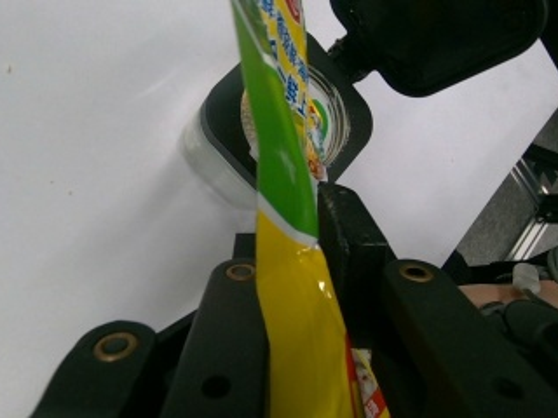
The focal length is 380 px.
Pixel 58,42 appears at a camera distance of 21.5 centimetres.
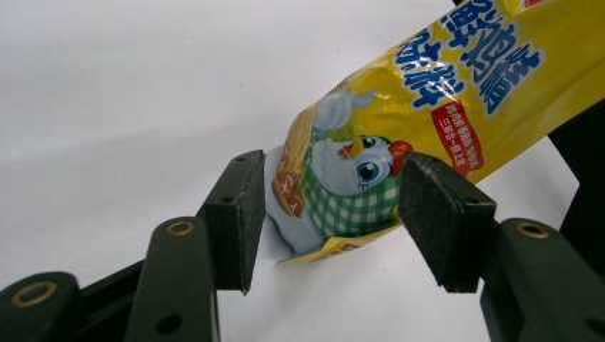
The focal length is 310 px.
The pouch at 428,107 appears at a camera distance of 12.9 centimetres.
